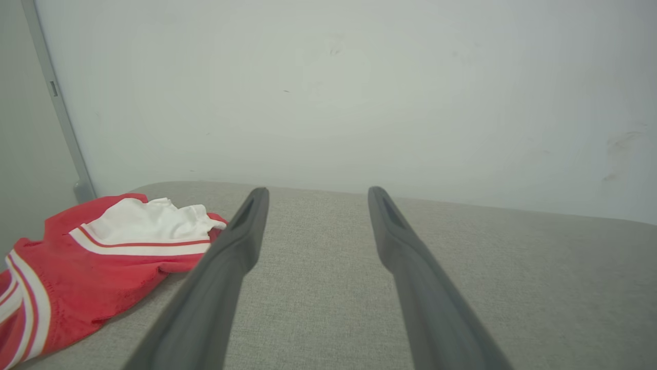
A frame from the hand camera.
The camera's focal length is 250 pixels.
<question>depth of the spot at x=77, y=316
A) 212.5 cm
B) 98.0 cm
C) 45.2 cm
D) 20.8 cm</question>
<answer>D</answer>
<question>How much distance separates the camera from the garment at x=103, y=257?
A) 42.6 cm
B) 71.2 cm
C) 25.5 cm
D) 119.1 cm</question>
<answer>C</answer>
<question>i need the depth for the grey metal post at x=61, y=113
A) 18.2 cm
B) 63.7 cm
C) 42.0 cm
D) 27.7 cm</question>
<answer>B</answer>
<question>distance camera the spot at x=287, y=39
A) 37.1 cm
B) 54.6 cm</question>
<answer>B</answer>
<question>how far between the spot at x=187, y=56 and the spot at x=298, y=128
A) 17.5 cm
B) 53.5 cm
C) 30.6 cm</question>
<answer>C</answer>
<question>Straight-line distance, the garment at x=103, y=257 to the grey metal post at x=61, y=113?
A) 41.5 cm
B) 106.1 cm
C) 169.6 cm
D) 66.4 cm</question>
<answer>D</answer>
<question>How far is the spot at x=244, y=241 from me, looking through this camera?
A) 12.7 cm
B) 7.8 cm</question>
<answer>B</answer>
<question>Can you estimate how far the spot at x=244, y=241 is from the spot at x=60, y=163?
A) 338.4 cm
B) 175.7 cm
C) 91.3 cm</question>
<answer>C</answer>
